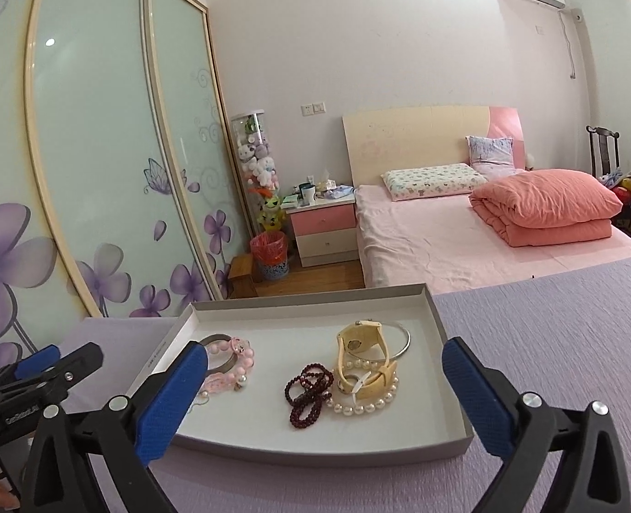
Distance from the yellow watch seen at (363,343) to the spot at pixel (551,383) in mm? 204 mm
Give me the range from the camera to the pink bed seen at (464,242). (in mm) 1068 mm
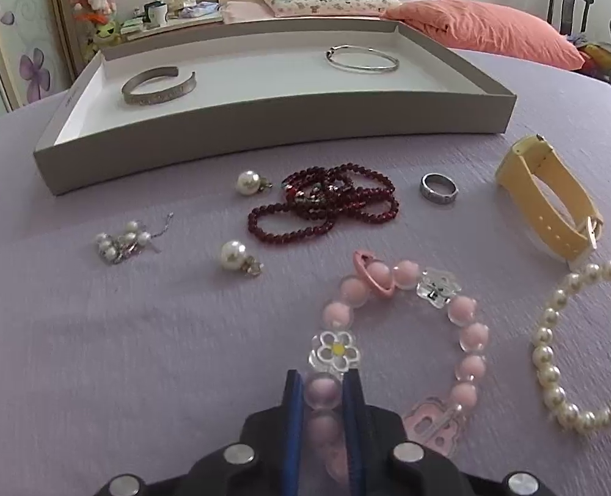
Distance from the tray seen at (276,137) to the lilac cloth seen at (19,357) in mm? 181 mm
Give me the range from the camera to the tray seen at (276,137). (in mm) 217 mm
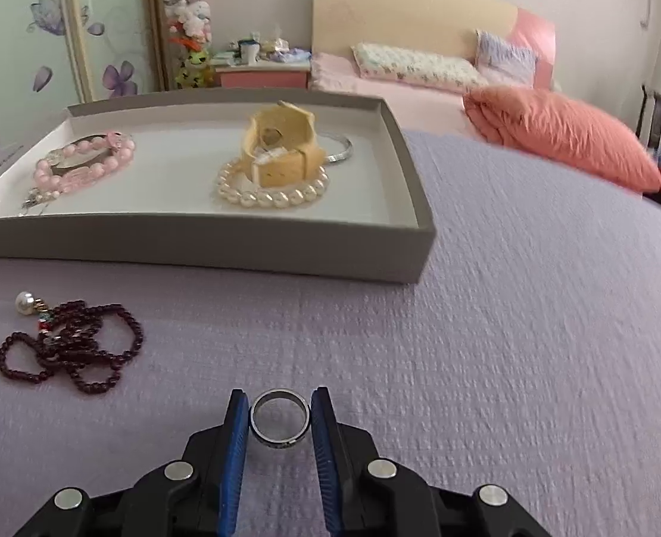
Distance from the spot at pixel (208,286) to the spot at pixel (433,56) in mm? 2011 mm
Give me the range from the camera to the spot at pixel (426,317). (in mm) 170 mm
